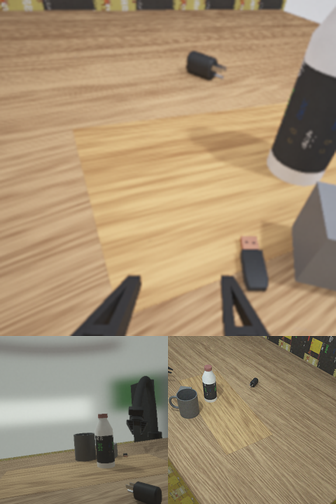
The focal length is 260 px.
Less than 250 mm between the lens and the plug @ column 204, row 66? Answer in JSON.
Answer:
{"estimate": false}
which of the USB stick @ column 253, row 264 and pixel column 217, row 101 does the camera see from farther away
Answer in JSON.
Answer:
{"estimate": "pixel column 217, row 101"}
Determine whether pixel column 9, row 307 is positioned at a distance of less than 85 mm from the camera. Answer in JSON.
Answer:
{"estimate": false}
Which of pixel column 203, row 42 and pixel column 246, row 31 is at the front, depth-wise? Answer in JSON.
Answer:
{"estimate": "pixel column 203, row 42"}
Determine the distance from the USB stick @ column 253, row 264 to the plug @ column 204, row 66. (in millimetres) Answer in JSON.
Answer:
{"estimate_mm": 313}
